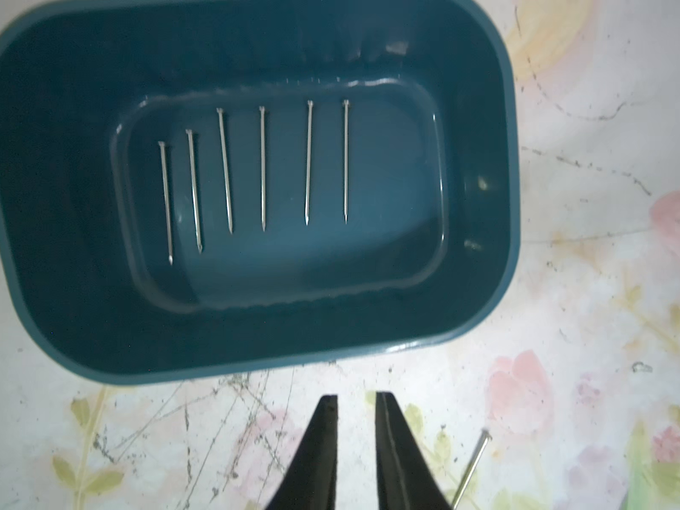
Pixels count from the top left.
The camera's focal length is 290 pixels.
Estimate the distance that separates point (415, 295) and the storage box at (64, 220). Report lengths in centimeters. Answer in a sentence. The distance separating point (415, 295) and the storage box at (64, 220) is roughly 20.9cm.
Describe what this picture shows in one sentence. A dark teal plastic container with six nails lined up inside sits on a worn floral surface, with another nail lying outside it and a dark two-fingered gripper at the bottom edge.
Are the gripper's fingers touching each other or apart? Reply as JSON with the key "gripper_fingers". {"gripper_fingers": "apart"}
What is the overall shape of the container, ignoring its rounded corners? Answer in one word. Rectangular
